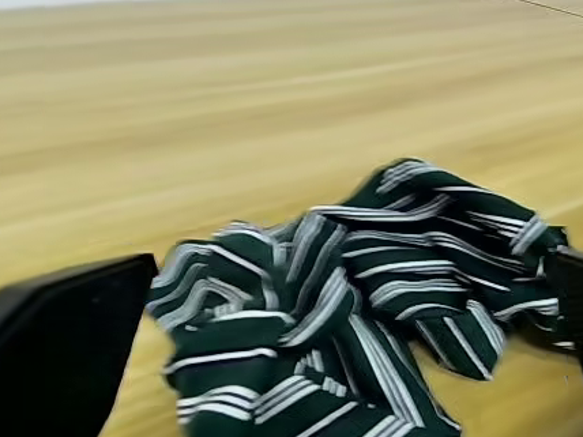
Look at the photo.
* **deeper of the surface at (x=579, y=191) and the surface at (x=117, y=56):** The surface at (x=117, y=56)
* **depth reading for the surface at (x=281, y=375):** 146 mm
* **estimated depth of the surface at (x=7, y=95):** 395 mm
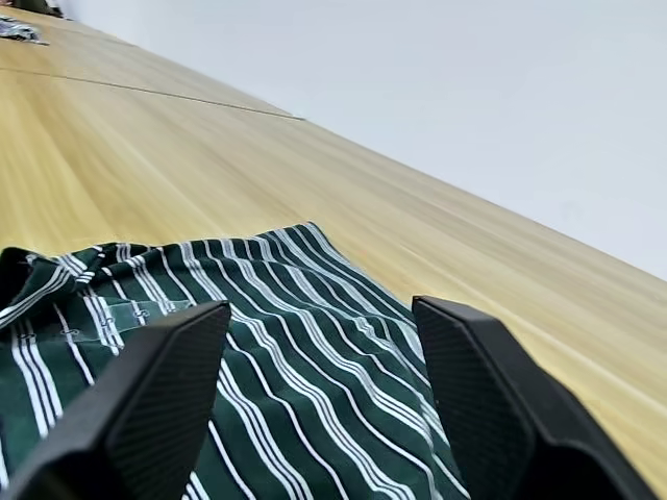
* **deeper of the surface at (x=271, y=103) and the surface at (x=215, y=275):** The surface at (x=271, y=103)
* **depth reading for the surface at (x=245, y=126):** 653 mm
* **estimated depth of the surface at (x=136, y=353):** 66 mm
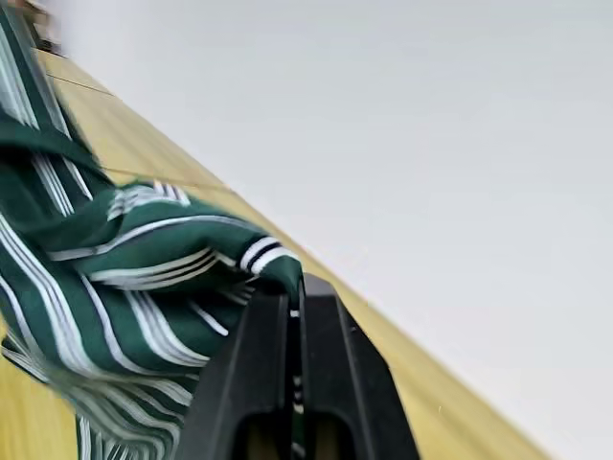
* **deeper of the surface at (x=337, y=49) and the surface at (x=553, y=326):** The surface at (x=337, y=49)
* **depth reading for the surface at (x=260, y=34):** 676 mm
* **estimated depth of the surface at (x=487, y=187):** 462 mm
